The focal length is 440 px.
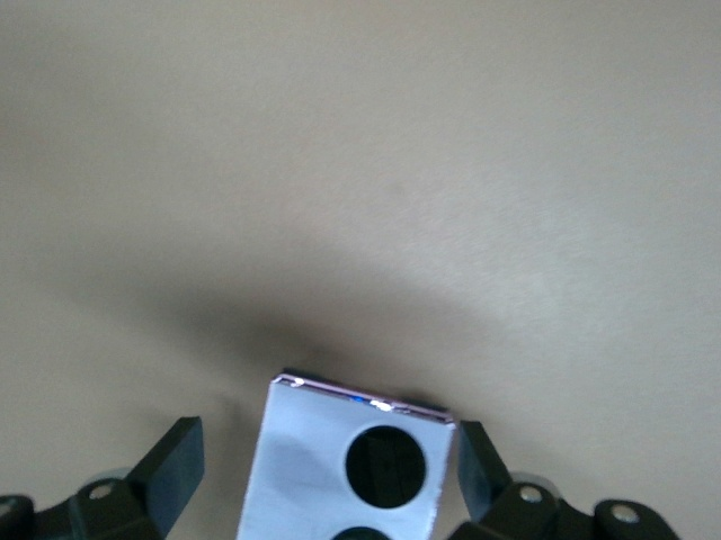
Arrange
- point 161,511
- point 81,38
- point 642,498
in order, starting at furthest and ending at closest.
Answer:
point 81,38
point 642,498
point 161,511

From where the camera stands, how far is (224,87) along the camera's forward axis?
19.5 centimetres

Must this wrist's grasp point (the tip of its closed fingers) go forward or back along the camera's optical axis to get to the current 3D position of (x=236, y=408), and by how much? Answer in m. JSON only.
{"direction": "forward", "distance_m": 0.026}

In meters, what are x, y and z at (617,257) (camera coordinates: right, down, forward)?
(0.106, -0.006, 0.180)

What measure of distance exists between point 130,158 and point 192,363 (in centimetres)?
9.8

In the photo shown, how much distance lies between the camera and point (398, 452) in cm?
16.7

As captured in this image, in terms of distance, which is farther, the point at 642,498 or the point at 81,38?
the point at 81,38

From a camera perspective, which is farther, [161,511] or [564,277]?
[564,277]

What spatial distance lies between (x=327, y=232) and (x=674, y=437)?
166mm

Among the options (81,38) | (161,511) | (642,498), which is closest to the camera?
(161,511)

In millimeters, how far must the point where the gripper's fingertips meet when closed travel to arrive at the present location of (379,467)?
23

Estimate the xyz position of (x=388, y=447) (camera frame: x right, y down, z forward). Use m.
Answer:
(0.009, 0.067, 0.167)

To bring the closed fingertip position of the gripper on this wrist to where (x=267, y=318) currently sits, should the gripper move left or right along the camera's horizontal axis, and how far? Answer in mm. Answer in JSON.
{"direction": "left", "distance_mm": 31}

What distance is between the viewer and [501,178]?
0.184 meters

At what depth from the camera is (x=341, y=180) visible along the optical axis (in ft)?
0.621

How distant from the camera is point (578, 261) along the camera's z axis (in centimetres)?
18.1

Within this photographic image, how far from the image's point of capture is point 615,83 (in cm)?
18.2

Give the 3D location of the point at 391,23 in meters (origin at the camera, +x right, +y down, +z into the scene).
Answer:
(0.012, -0.109, 0.190)

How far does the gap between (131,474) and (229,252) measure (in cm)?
9.9

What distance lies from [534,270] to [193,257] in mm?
148

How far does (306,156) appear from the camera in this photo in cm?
19.1

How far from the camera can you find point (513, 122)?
0.606 ft

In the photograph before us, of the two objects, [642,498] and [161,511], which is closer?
[161,511]

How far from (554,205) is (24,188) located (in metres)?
0.238

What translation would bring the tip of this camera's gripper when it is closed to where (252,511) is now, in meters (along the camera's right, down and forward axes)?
(-0.032, 0.034, 0.005)

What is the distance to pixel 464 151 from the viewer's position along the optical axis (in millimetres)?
186

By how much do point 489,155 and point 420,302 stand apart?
69 millimetres
